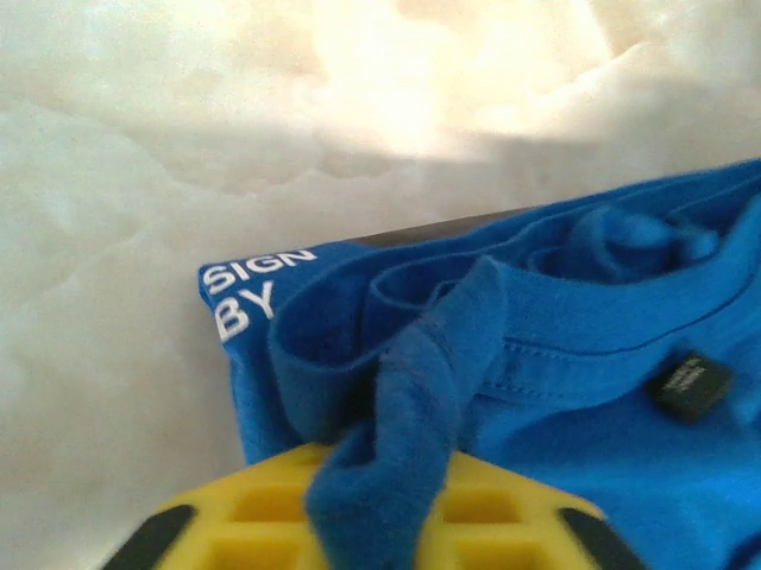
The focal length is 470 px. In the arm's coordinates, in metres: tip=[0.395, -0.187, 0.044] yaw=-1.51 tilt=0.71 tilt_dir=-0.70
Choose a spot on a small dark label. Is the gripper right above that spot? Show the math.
Small dark label: pixel (693, 384)
Spot straight below the gripper: (324, 430)
Offset right in the picture: about 0.082 m
Offset up in the picture: about 0.011 m
Picture right, in the arm's axes = (cos(yaw), sin(yaw)) = (cos(-1.51), sin(-1.51)) = (0.061, -0.998)
Picture up, in the arm's axes = (-sin(yaw), cos(yaw)) = (0.998, 0.061)
Move = offset right * picture right + offset up * picture up = 0.082 * (0.061, -0.998) + 0.011 * (0.998, 0.061) = (0.016, -0.081) m
New position = tip + move = (0.395, -0.187) + (0.016, -0.081) = (0.411, -0.268) m
Length of the move = sqrt(0.016^2 + (-0.081)^2) = 0.083 m
Lined up (within 0.02 m)? 0.083 >= 0.02, so no
